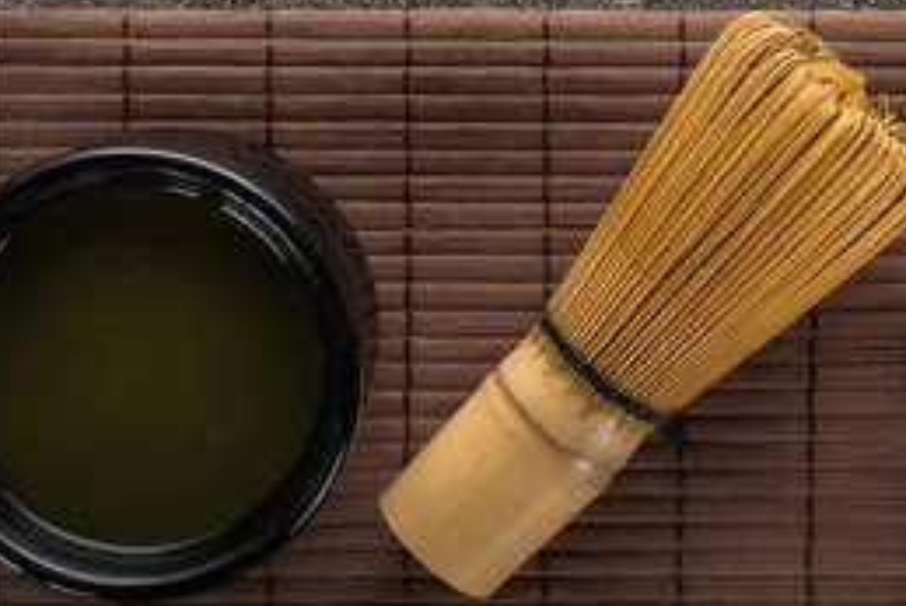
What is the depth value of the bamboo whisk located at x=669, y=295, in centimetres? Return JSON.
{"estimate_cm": 58}

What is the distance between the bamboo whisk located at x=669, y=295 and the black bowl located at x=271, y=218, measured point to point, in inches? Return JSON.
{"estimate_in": 3}

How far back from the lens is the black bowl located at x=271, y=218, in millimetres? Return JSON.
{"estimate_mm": 576}

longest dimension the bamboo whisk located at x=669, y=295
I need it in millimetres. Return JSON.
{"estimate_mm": 114}

